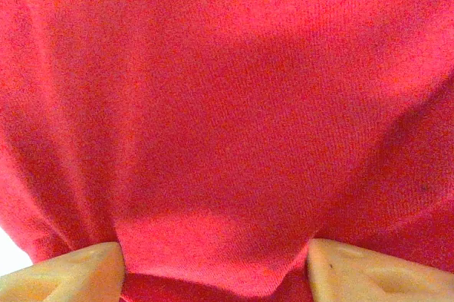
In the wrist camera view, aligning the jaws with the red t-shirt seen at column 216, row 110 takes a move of 1 mm right and 42 mm up.
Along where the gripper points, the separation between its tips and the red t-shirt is 16 mm.
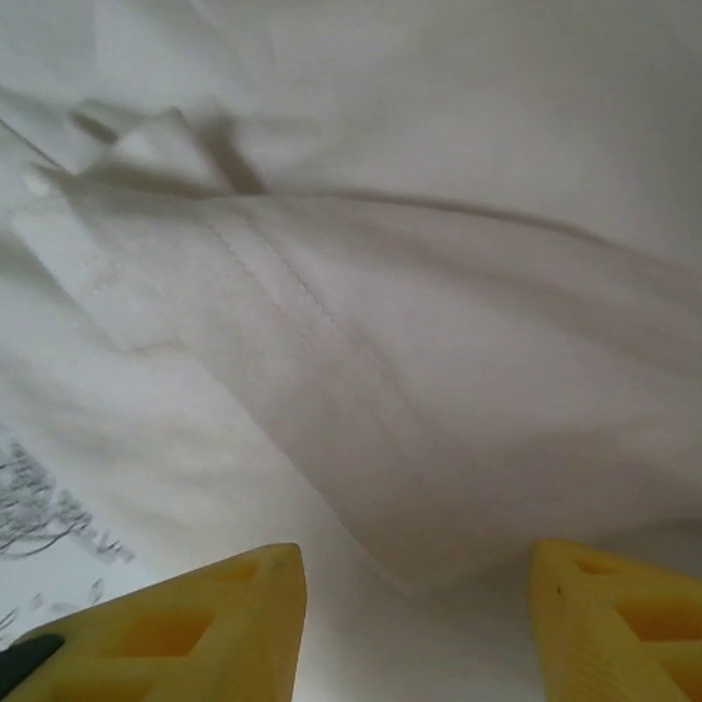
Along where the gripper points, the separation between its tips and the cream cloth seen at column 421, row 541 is 26 mm.
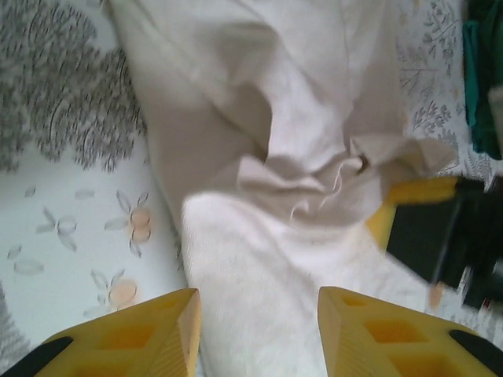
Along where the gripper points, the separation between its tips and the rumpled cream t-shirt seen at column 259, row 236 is 76 mm.
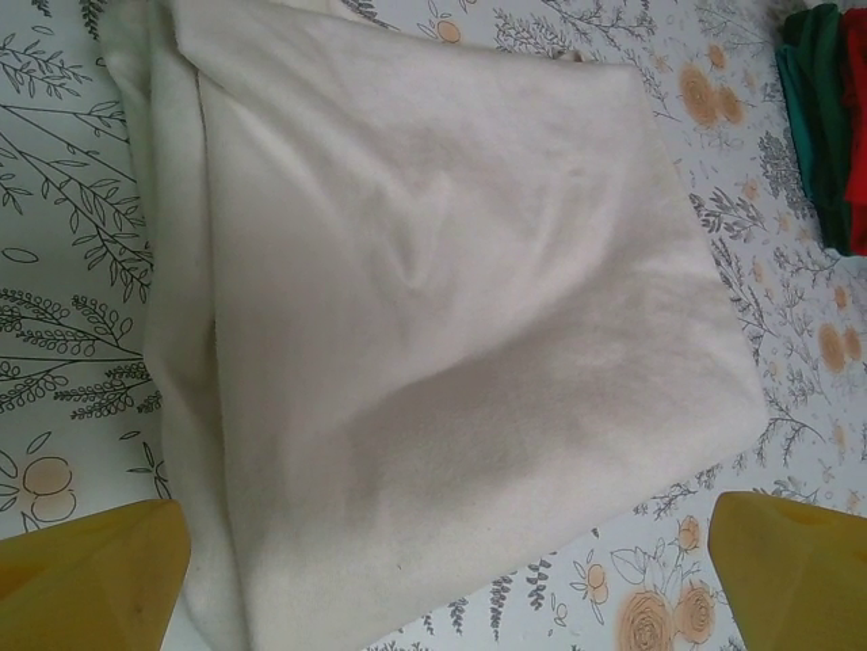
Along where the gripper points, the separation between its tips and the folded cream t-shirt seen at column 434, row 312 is 107 mm.
